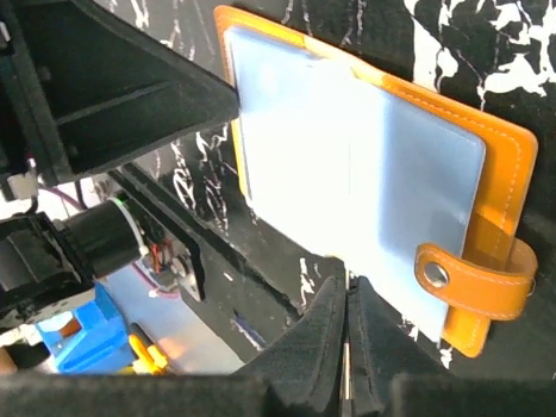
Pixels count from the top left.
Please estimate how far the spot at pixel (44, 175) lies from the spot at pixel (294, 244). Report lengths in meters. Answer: 0.136m
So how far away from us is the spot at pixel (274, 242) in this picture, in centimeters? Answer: 31.2cm
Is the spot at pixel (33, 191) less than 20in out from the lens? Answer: yes
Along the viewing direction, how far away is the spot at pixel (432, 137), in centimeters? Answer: 16.5cm
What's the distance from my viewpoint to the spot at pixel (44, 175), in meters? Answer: 0.198m
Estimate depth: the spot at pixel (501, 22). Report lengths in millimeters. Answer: 135mm
